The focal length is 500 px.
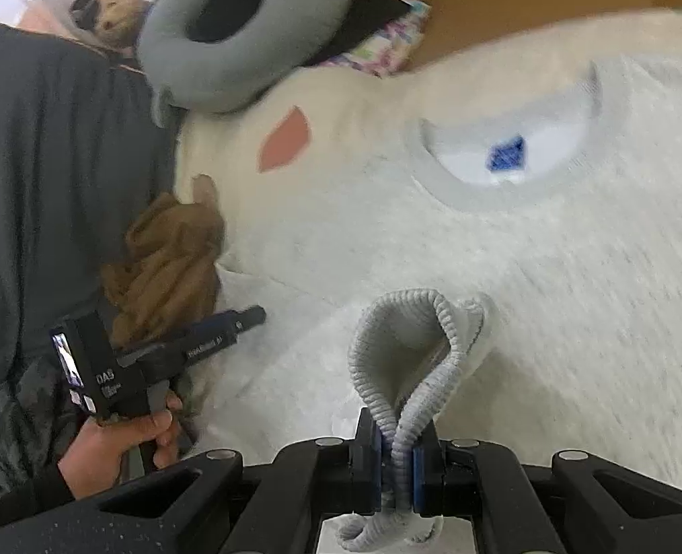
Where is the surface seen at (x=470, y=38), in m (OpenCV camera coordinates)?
(0.130, -0.255, 0.476)

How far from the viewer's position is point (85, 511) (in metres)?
0.064

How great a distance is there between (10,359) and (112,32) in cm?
50.7

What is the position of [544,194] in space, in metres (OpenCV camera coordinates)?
(0.130, -0.054, 0.302)

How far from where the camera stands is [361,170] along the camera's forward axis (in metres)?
0.446

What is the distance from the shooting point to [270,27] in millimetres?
518

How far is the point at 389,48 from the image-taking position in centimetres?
52.8

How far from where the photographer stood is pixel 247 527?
0.065 metres

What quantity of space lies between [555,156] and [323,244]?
8.66 inches

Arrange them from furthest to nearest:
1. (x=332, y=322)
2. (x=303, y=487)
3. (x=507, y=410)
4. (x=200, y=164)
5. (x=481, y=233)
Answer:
(x=200, y=164) > (x=332, y=322) > (x=481, y=233) > (x=507, y=410) > (x=303, y=487)

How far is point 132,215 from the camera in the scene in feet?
2.153

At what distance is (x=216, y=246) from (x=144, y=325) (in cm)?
12.2

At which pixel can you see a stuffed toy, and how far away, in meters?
[111, 10], 0.633 meters

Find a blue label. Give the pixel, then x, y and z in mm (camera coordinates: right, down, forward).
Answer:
(508,156), at (117, -87, 337)

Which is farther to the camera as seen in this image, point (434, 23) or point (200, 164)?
point (200, 164)

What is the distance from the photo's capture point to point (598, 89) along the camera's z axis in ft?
0.960

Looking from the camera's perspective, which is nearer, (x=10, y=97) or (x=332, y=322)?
(x=332, y=322)

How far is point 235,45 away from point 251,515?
1.833 ft

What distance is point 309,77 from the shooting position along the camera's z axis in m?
0.523
